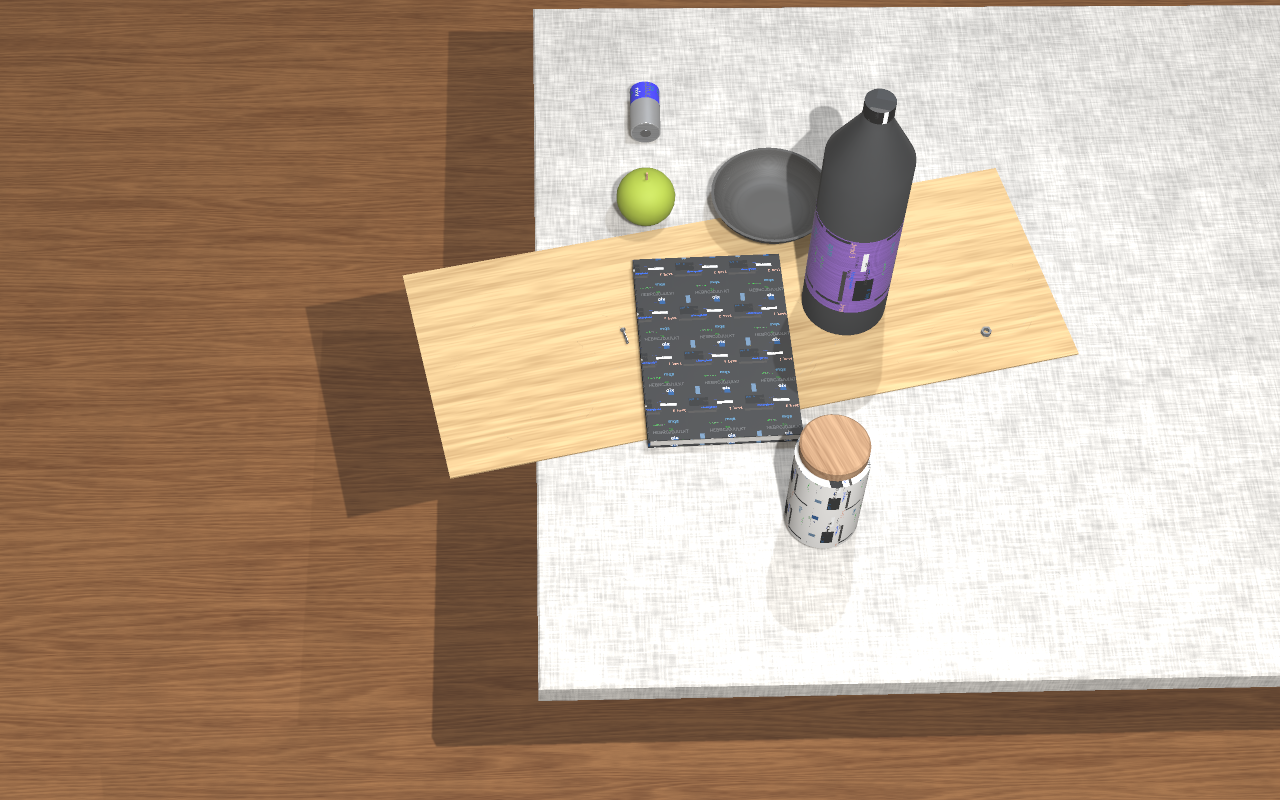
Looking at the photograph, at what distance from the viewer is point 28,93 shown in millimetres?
3335

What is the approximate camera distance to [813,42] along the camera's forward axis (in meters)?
2.342

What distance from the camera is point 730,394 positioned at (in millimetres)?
2051

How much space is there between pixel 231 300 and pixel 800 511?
4.727ft

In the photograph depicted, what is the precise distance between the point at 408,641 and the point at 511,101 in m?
0.996

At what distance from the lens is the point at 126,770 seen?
105.85 inches

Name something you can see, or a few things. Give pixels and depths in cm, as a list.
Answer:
- jar [828, 481]: 187.2 cm
- battery [645, 112]: 223.2 cm

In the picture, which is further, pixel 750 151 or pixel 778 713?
pixel 778 713

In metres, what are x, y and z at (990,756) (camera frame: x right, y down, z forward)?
(0.470, 0.478, 2.734)

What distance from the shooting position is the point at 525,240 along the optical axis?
10.484 ft

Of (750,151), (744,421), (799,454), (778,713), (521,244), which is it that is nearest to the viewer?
(799,454)

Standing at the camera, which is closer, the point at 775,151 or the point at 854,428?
the point at 854,428

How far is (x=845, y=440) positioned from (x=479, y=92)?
5.401 feet

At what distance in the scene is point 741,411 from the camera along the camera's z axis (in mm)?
2040

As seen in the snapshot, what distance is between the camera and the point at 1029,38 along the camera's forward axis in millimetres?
2355

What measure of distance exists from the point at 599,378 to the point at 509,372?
92 mm

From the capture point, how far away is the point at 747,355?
81.82 inches

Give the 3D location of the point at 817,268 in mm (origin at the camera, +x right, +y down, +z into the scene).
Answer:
(178, -132, 2050)
